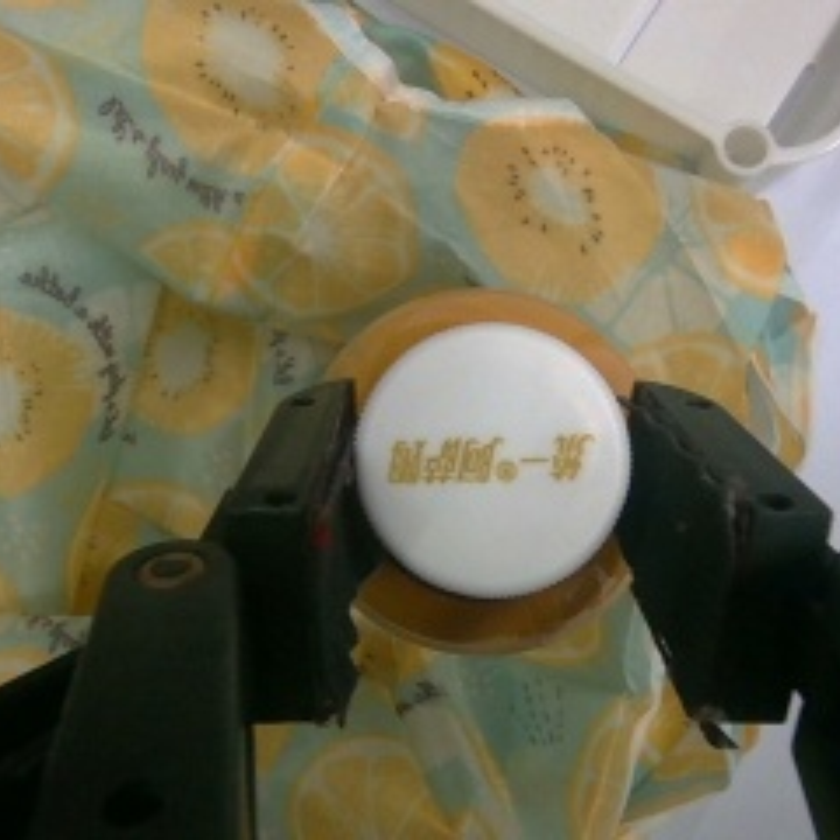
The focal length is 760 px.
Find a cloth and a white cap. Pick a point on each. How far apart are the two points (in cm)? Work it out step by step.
Cloth: at (64, 215), depth ≈ 17.3 cm
White cap: at (491, 439), depth ≈ 9.1 cm
Difference in the image plane ≈ 10.3 cm
Depth difference = 17.3 - 9.1 = 8.2 cm
Total distance = √(difference in the image plane² + depth difference²) = √(10.3² + 8.2²) = 13.2 cm
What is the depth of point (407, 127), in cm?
17.5
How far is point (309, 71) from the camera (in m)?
0.171
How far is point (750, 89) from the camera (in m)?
0.251
